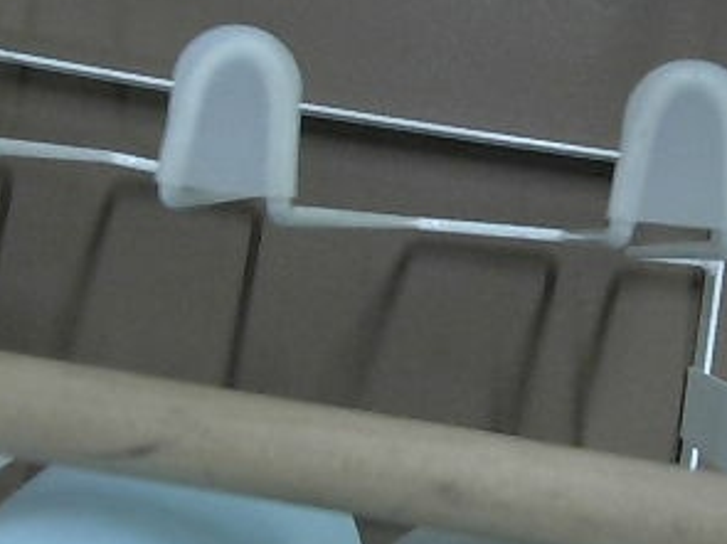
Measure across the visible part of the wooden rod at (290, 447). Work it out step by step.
Real size: about 1.2 cm
Opposite edges: (282, 497), (298, 405)
Apparent size = sqrt((298 - 282)^2 + (497 - 405)^2) = 93 px
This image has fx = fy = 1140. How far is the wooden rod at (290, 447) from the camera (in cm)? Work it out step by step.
Distance from the camera = focal length * real size / apparent size = 1140 * 1.2 / 93 = 14.7 cm
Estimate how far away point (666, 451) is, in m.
0.320
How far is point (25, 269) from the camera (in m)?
0.322
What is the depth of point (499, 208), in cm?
32.4
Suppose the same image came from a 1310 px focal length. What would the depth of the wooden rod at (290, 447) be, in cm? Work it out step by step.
Distance from the camera = focal length * real size / apparent size = 1310 * 1.2 / 93 = 16.9 cm
